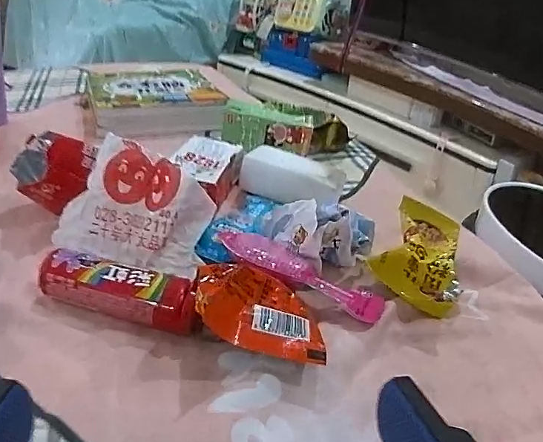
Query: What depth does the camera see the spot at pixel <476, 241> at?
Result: 35.3 cm
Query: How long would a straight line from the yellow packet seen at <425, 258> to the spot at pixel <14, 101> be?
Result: 54.7 cm
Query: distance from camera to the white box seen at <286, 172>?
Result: 35.8 cm
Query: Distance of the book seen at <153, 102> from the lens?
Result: 47.6 cm
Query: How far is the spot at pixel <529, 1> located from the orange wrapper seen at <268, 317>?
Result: 133.2 cm
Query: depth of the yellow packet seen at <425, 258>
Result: 26.6 cm
